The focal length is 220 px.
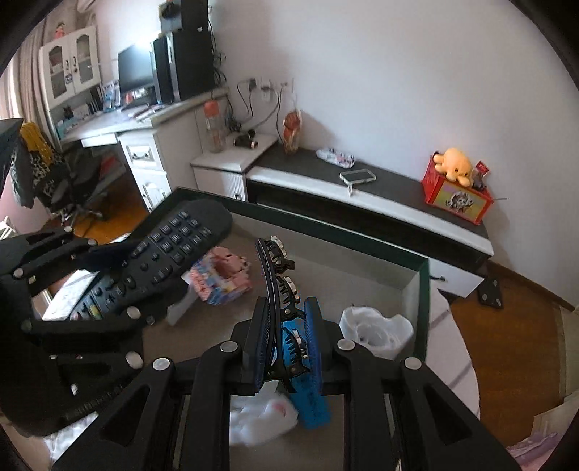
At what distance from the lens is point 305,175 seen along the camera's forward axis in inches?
35.82

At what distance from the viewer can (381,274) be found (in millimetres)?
205

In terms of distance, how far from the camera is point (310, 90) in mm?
849

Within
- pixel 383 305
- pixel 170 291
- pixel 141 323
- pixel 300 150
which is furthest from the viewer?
pixel 300 150

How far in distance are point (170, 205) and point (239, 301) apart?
0.437ft

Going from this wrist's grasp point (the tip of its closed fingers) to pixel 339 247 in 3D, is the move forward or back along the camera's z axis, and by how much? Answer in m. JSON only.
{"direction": "forward", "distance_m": 0.075}

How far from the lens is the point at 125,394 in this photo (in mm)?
45

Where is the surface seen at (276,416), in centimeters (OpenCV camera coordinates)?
(-0.5, 9.6, 10.2)

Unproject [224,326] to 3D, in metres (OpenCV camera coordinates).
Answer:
(-0.053, 0.069, 0.184)

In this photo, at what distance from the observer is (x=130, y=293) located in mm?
111

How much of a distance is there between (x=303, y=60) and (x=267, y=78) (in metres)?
0.207

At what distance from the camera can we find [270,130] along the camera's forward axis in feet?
3.531

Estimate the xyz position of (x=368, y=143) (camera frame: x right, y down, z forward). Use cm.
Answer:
(40.6, -50.9, 94.6)

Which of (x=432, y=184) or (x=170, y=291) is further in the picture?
(x=432, y=184)

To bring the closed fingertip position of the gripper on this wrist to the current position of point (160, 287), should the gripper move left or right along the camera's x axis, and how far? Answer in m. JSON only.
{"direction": "left", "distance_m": 0.070}

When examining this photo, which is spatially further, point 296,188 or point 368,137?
point 368,137

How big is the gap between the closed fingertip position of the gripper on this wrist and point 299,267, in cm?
9.9

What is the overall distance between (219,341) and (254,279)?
0.070 meters

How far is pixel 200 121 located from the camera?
87.2cm

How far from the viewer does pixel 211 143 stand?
94.9cm

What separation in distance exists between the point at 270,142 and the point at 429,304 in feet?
3.557

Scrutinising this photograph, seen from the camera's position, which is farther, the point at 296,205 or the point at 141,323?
the point at 296,205

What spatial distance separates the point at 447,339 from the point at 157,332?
286 mm

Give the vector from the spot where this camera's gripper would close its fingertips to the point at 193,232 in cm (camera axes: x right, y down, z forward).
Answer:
(-6.1, -4.7, 1.0)

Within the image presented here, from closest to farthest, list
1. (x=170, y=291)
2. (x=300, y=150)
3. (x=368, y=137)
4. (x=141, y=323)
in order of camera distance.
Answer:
(x=141, y=323) → (x=170, y=291) → (x=368, y=137) → (x=300, y=150)

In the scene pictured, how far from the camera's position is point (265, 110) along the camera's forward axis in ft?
3.260

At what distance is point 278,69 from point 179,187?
0.978 metres
